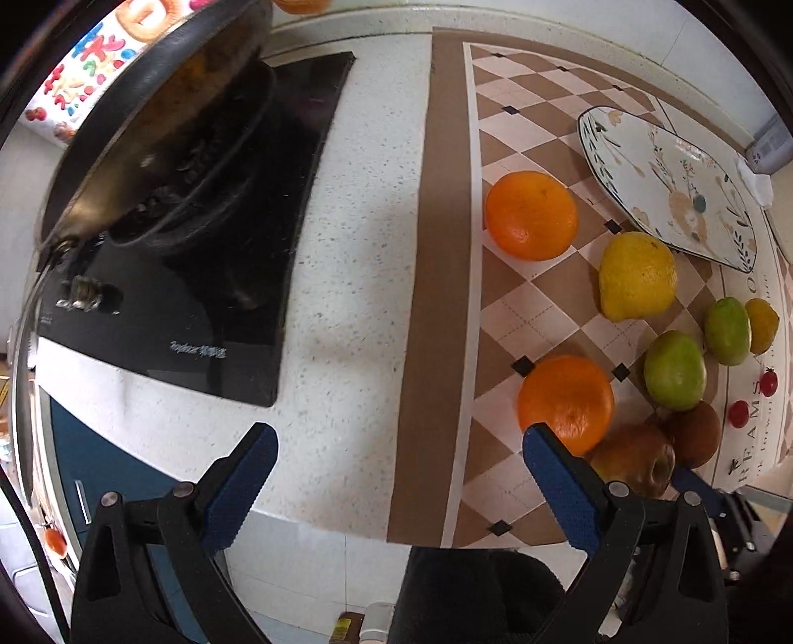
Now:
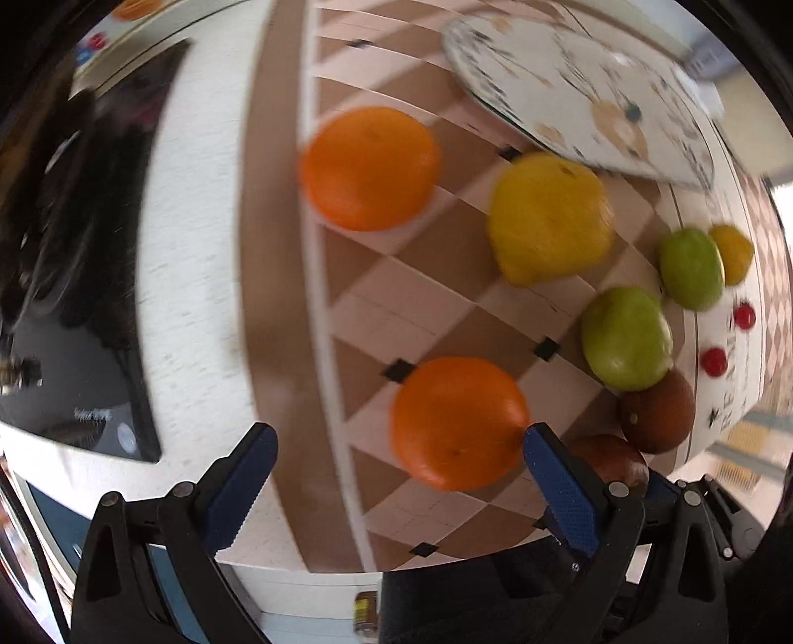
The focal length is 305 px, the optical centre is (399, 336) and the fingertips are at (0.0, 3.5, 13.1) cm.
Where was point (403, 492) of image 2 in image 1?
[501, 468]
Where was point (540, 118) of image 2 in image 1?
[635, 202]
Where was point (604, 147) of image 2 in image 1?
[675, 231]
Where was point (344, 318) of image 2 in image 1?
[491, 318]
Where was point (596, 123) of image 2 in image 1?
[672, 210]
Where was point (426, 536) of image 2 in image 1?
[506, 515]
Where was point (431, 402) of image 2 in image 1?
[555, 387]
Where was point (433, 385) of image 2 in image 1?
[554, 370]
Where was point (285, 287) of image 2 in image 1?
[451, 284]
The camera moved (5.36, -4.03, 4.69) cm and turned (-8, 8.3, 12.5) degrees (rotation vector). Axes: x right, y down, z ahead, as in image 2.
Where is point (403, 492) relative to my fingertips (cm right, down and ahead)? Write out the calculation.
Match in image 1: (501, 468)
Lens distortion: significant, but it mostly cancels in the depth
Corrected for the turn = (501, 468) rotated by (8, -8.3, -12.5) degrees = (470, 398)
Parallax in y = 398 − 492 = -94 px
Pixels from centre = 398 − 336 = 62 px
Depth = (focal length × move down − pixels from centre × move ahead) ÷ parallax = (305 × (-4.03) − 62 × 4.69) ÷ (-94) = (-1229.15 − 290.78) ÷ (-94) = -1519.93 ÷ (-94) = 16.2 cm
Right of the camera ≈ 0.2 cm
Down from the camera ≈ 9.2 cm
Offset = (right, down, depth) − fingertips = (0.2, 9.2, 16.2) − (0.0, 3.5, 13.1) = (0.2, 5.7, 3.1) cm
Between the fingers? no
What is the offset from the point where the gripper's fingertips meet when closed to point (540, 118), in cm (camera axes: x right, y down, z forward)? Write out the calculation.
Match in image 1: (635, 202)
Lens distortion: too large to triangulate
Depth by eye ≈ 14.0 cm
Right of the camera ≈ 8.9 cm
Down from the camera ≈ -13.7 cm
Offset = (right, down, depth) − fingertips = (8.9, -13.7, 14.0) − (0.0, 3.5, 13.1) = (8.9, -17.2, 0.9) cm
Between the fingers? no
